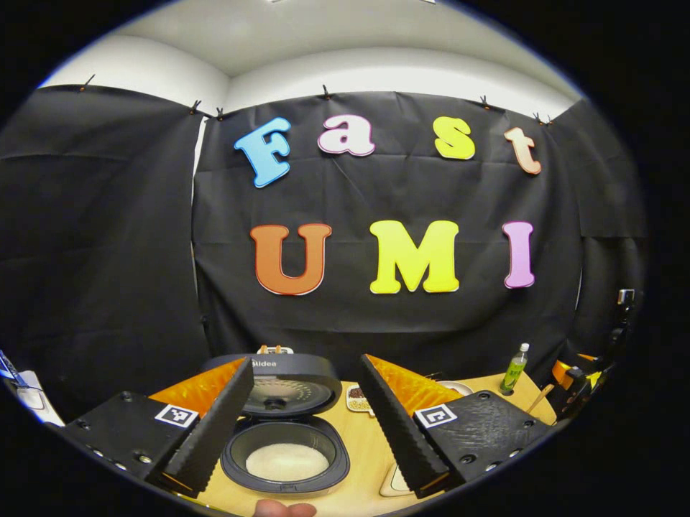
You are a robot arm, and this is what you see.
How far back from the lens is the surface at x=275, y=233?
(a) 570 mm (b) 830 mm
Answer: b
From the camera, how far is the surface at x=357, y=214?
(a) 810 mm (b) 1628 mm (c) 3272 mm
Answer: a
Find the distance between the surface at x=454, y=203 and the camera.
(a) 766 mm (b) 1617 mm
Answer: a
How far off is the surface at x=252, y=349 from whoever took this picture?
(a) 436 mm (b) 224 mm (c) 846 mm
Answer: c
